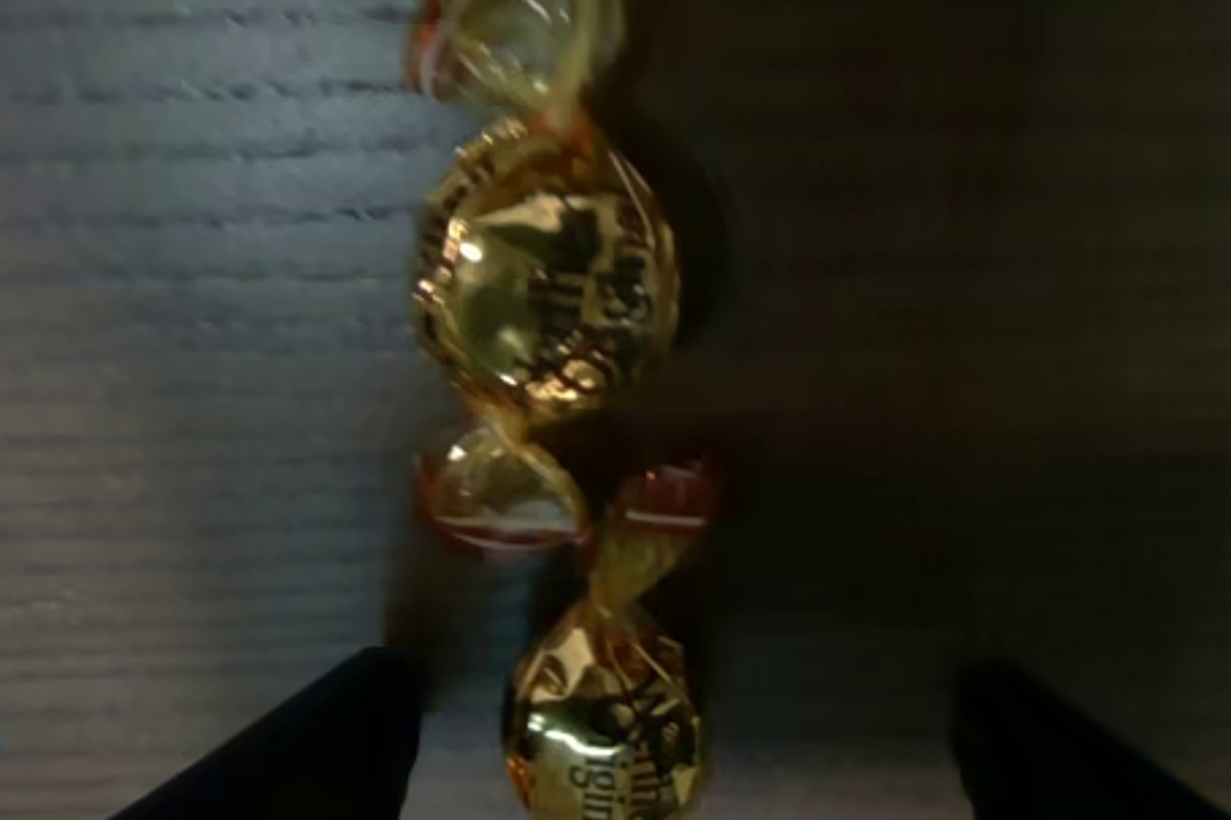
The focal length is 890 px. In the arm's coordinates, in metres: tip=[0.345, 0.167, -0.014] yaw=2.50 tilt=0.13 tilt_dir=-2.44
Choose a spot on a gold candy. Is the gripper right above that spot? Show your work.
Gold candy: at (612, 742)
Where the gripper would land: (698, 656)
Gap right in the picture ~ -0.009 m
Gap up in the picture ~ 0.002 m
Picture right, in the arm's axes = (cos(yaw), sin(yaw)) = (cos(2.50), sin(2.50)) = (-0.801, 0.598)
Picture up, in the arm's axes = (-sin(yaw), cos(yaw)) = (-0.598, -0.801)
Move = gap right * picture right + gap up * picture up = -0.009 * (-0.801, 0.598) + 0.002 * (-0.598, -0.801) = (0.006, -0.007) m
Goal = tip + move = (0.345, 0.167) + (0.006, -0.007) = (0.351, 0.160) m
Distance to move = sqrt(0.006**2 + (-0.007)**2) = 0.009 m
Lined up (within 0.02 m)? 0.009 < 0.02, so yes
